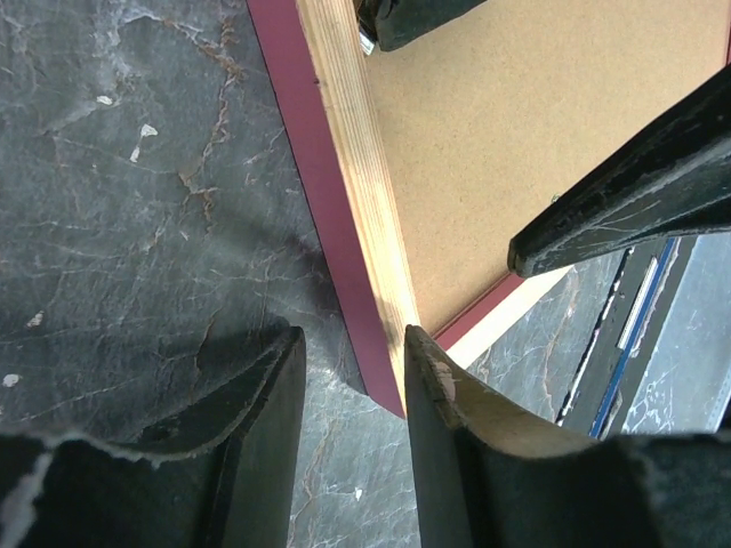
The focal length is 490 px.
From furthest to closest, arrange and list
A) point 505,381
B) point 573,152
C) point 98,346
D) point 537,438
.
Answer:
1. point 505,381
2. point 573,152
3. point 98,346
4. point 537,438

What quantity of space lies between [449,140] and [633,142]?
0.303ft

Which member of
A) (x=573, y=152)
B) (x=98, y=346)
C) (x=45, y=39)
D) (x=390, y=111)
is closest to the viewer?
(x=45, y=39)

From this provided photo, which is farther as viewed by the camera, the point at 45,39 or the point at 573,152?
the point at 573,152

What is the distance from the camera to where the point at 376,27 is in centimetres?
12.7

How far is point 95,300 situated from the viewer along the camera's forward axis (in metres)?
0.11

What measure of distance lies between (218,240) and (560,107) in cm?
15.7

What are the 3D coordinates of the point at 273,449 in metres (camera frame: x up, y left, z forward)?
(-0.032, 0.017, 0.089)

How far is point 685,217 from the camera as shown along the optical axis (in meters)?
0.09

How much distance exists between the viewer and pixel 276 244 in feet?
0.46

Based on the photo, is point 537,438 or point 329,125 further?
point 329,125

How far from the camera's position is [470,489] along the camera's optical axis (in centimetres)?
6.3

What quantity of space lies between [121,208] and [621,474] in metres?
0.11

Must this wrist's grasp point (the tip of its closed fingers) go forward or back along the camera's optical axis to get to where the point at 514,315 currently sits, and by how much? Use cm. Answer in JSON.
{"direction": "forward", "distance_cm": 4.9}

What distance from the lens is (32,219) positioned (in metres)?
0.10

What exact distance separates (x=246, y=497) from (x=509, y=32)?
0.568 feet

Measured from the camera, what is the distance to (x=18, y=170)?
0.10 meters

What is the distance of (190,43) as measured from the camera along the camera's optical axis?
11.0 centimetres

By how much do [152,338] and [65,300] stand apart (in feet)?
0.07

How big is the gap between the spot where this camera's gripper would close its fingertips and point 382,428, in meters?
0.06

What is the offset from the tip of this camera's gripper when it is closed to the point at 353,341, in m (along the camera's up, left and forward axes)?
(-0.004, 0.000, 0.017)

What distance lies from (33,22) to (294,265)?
0.08m

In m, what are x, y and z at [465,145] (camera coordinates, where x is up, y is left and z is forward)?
(0.044, -0.034, 0.171)

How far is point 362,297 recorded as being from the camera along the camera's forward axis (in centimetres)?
14.8

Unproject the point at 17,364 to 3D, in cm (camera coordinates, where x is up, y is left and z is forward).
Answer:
(-1.9, 7.4, 10.3)

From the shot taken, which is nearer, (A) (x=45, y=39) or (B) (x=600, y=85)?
(A) (x=45, y=39)

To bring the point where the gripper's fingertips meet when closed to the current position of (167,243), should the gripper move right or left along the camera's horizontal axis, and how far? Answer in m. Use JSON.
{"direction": "left", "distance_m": 0.044}
